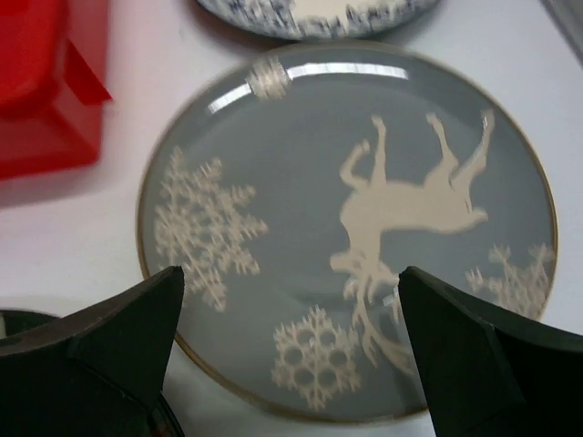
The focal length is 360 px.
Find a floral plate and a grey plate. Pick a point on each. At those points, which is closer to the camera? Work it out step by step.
Floral plate: at (294, 20), depth ~ 25.3 cm
Grey plate: at (331, 167), depth ~ 20.7 cm
Depths: 20.7 < 25.3
Closer: grey plate
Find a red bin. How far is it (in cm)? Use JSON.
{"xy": [53, 40], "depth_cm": 16.2}
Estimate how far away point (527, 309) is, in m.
0.165
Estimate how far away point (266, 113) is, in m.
0.218
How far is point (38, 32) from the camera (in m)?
0.161
